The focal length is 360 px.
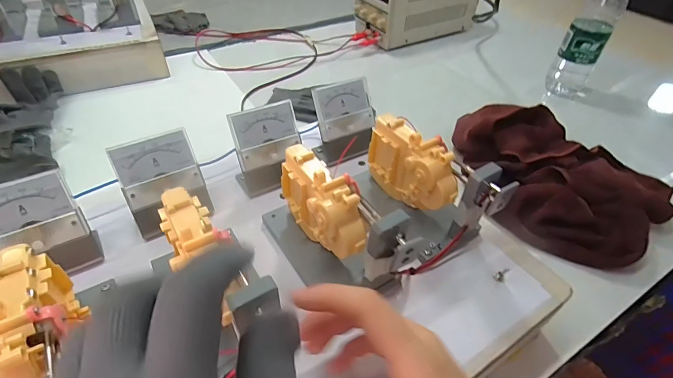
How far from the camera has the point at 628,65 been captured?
1073 millimetres

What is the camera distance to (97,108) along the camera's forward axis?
0.561 m

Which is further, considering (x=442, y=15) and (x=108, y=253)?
(x=442, y=15)

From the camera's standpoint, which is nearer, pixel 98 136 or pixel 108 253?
pixel 108 253

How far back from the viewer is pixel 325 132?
38.0 cm

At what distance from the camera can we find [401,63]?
0.754m

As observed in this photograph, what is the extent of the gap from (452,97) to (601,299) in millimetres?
410

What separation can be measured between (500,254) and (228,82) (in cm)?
53.6

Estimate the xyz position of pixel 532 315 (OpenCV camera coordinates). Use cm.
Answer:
(15.0, 9.7, 28.3)

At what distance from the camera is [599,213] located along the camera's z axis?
417 millimetres

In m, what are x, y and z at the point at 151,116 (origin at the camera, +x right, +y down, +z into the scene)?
(-0.297, -0.116, 0.578)

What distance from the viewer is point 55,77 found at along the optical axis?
0.580 meters

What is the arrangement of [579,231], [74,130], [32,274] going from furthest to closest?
[74,130], [579,231], [32,274]

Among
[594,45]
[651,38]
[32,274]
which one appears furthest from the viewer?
[651,38]

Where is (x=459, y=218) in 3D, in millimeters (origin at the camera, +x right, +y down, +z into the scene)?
(103, 25, 308)

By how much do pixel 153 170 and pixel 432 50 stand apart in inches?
26.19

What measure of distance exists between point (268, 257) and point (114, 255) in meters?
0.134

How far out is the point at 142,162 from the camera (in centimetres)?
30.2

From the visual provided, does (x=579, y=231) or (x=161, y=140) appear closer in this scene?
(x=161, y=140)

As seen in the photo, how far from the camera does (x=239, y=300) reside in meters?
0.192

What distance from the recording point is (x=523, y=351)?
328 millimetres

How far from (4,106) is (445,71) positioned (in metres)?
0.764

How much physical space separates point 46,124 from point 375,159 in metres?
0.492
